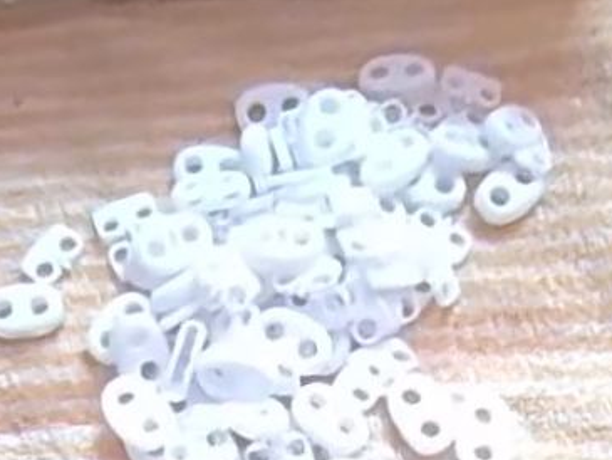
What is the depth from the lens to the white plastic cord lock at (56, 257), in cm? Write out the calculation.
Opposite edges: (71, 228), (31, 282)
Actual size across the view ≈ 1.9 cm
Size in pixels = √((71 - 31)² + (282 - 228)²) = 67 px
Focal length ≈ 1130 px
Distance = focal length · actual size / size in pixels = 1130 · 1.9 / 67 = 32.0 cm
